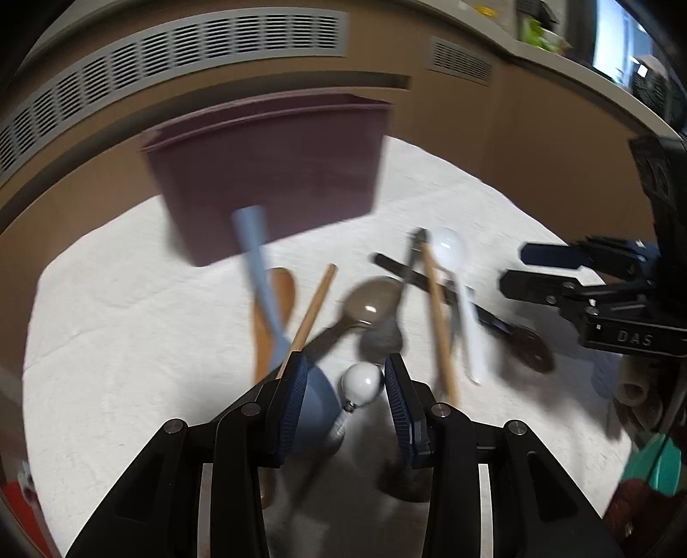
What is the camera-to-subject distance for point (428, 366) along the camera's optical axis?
145 mm

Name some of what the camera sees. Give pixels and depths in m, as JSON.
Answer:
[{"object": "small white spoon bowl", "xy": [363, 382], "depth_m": 0.120}, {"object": "wooden spoon", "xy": [285, 287], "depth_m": 0.167}, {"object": "blue spoon", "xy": [258, 275], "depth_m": 0.144}, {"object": "holder", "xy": [266, 180], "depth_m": 0.167}]

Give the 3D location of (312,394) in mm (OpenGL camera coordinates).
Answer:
(-15, -50, -121)

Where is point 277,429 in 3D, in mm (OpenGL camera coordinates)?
(-20, -42, -70)

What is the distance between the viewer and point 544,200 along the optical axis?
58.6 centimetres

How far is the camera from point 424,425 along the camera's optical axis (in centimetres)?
7.1

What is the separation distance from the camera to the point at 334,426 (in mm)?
121

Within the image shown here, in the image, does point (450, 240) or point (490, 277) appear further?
point (450, 240)

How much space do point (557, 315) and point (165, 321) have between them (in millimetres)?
309

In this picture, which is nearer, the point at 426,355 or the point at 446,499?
the point at 446,499

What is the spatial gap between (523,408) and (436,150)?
57.4cm

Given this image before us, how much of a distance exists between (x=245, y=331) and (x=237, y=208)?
8.7 cm

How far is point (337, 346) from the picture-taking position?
15.2 cm

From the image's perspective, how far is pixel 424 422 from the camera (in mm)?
72

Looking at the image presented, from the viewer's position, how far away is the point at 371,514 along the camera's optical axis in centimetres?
9.2

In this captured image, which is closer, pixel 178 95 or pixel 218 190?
pixel 218 190

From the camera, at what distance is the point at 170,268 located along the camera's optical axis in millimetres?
184

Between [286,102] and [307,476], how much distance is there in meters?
0.27
